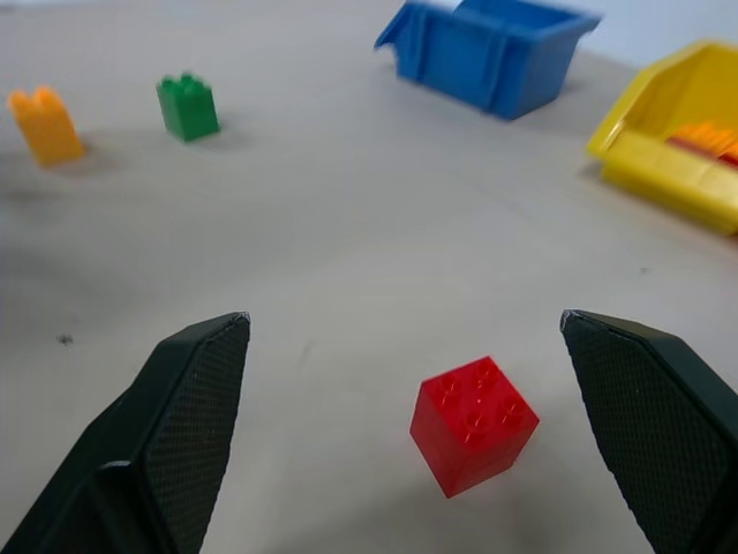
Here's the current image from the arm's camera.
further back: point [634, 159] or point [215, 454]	Point [634, 159]
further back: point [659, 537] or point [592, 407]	Point [592, 407]
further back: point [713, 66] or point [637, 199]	Point [713, 66]
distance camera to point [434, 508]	16.0 centimeters
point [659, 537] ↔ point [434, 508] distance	10.2 centimeters
